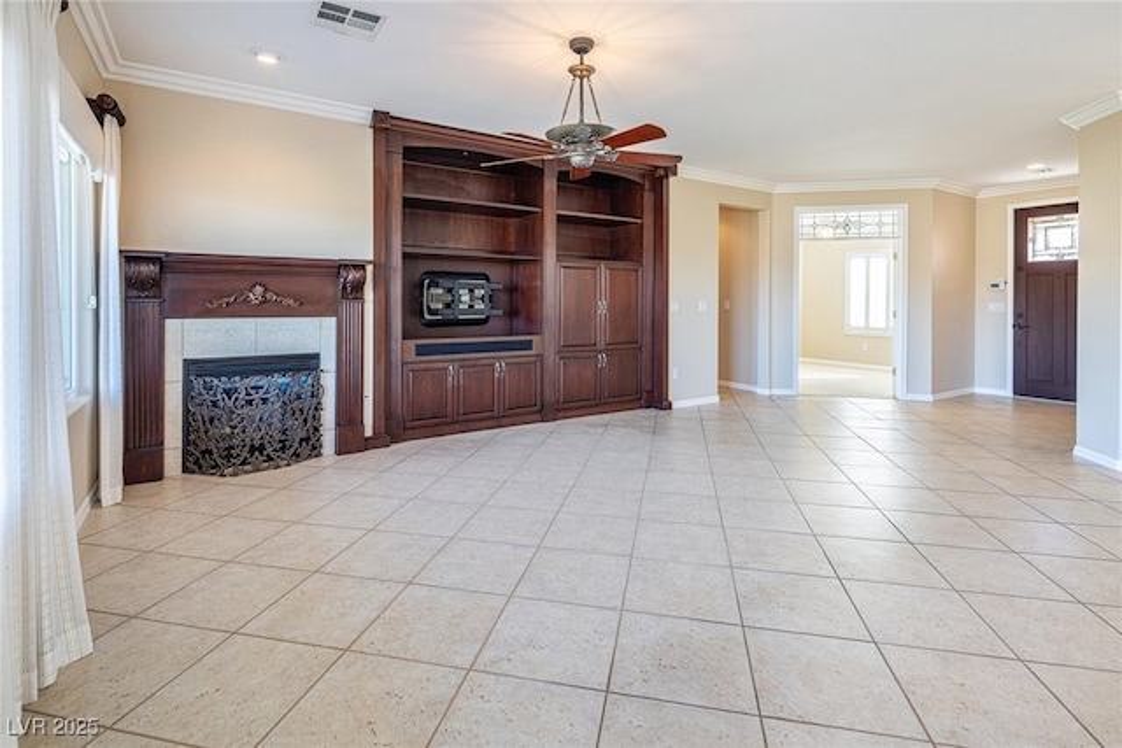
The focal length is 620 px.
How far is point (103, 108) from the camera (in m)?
3.627
